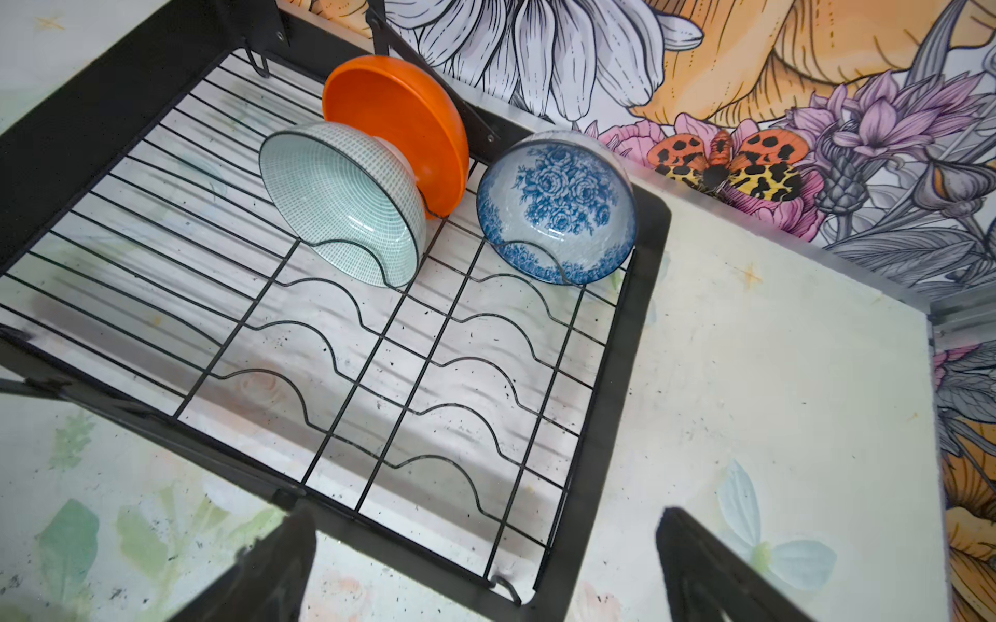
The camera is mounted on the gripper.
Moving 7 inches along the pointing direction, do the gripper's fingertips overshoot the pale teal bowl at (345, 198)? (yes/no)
no
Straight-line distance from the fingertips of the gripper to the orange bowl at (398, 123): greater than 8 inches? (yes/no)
yes
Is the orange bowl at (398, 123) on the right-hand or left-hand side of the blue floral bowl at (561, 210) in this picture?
left
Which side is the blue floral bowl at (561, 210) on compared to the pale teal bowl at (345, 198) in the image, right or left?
right
